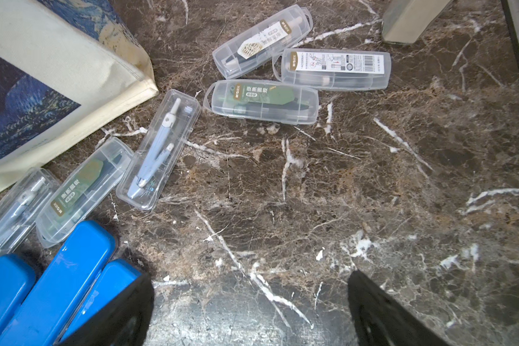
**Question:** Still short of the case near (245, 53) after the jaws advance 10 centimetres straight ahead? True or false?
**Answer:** true

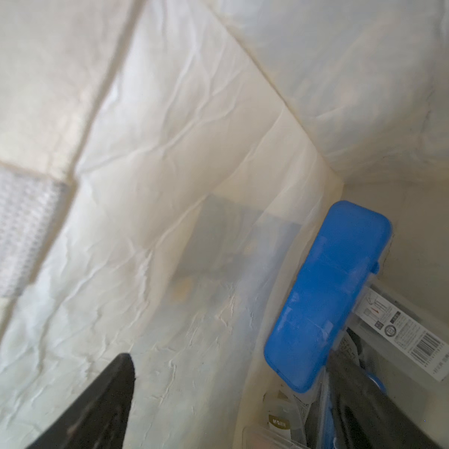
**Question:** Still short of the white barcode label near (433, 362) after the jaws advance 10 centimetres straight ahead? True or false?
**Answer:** false

